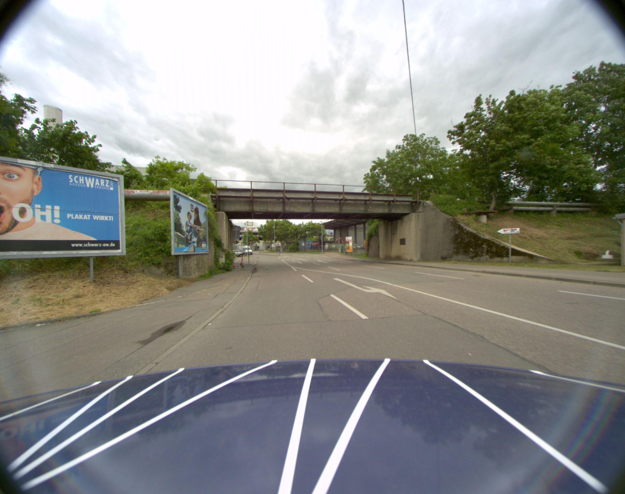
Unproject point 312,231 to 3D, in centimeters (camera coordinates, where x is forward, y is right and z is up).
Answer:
(5838, -21, 484)

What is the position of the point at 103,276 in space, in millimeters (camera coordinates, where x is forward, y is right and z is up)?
(7837, -7519, -957)

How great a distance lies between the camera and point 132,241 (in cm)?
934

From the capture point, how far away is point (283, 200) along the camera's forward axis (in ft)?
57.0

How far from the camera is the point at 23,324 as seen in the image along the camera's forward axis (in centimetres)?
501

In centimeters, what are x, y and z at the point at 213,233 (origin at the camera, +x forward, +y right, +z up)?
(1311, -598, 94)

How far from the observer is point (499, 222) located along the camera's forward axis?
60.9 ft

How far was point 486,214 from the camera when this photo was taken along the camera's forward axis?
17.2 meters

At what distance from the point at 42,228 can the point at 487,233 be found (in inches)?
896

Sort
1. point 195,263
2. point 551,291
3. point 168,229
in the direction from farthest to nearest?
point 195,263, point 168,229, point 551,291

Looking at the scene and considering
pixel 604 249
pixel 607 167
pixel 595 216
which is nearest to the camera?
pixel 604 249

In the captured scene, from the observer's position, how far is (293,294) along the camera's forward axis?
8.26m

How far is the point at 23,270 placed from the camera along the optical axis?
22.8 ft

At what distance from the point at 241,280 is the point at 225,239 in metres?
4.83

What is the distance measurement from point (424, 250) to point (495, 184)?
23.0 feet

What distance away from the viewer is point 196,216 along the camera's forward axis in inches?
453

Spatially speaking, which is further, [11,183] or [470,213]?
[470,213]

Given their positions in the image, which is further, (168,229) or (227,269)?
(227,269)

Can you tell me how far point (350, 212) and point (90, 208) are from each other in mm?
16103

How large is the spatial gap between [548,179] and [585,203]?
1246 centimetres

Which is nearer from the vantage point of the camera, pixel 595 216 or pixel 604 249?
pixel 604 249

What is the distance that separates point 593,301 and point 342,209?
48.7 ft

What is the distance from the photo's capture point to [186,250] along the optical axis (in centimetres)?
1067
